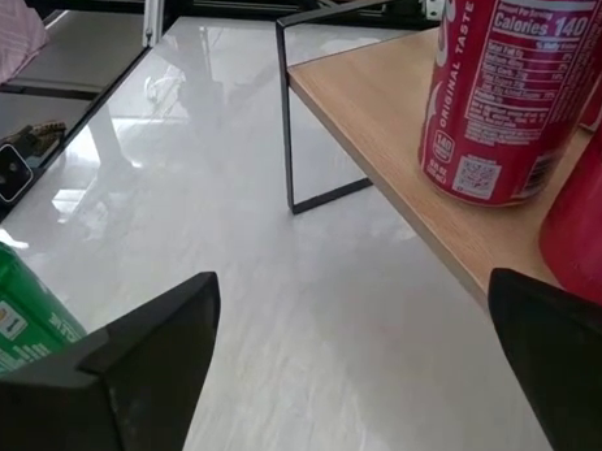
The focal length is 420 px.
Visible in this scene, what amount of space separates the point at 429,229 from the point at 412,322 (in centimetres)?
15.0

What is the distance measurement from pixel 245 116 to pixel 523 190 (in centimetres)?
38.4

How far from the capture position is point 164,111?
52.5 centimetres

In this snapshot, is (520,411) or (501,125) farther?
(520,411)

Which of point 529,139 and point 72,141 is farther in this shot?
point 72,141

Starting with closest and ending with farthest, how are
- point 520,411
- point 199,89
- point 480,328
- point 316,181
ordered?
1. point 520,411
2. point 480,328
3. point 316,181
4. point 199,89

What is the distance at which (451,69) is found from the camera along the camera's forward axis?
167 millimetres

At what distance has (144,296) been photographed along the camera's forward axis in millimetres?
350

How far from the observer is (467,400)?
0.939 ft

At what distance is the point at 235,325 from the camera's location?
33.1 cm

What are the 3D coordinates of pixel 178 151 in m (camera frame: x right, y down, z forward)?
(-0.135, -0.082, 0.472)

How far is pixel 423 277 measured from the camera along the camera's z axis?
0.353 m

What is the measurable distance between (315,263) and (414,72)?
0.173 m

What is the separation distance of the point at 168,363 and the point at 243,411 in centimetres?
23.4

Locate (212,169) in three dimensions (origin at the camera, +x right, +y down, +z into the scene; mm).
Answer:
(-94, -59, 451)

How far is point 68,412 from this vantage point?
0.173 feet

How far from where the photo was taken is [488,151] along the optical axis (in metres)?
0.174

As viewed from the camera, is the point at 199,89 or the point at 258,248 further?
the point at 199,89

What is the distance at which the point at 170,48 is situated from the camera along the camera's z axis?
2.091 ft

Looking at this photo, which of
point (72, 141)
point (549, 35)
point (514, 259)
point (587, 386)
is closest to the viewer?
point (587, 386)

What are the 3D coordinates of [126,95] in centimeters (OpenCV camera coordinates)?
(-22.6, -16.9, 55.2)

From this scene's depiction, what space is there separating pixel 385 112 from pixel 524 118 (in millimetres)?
109

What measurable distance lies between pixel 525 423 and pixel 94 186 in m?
0.433
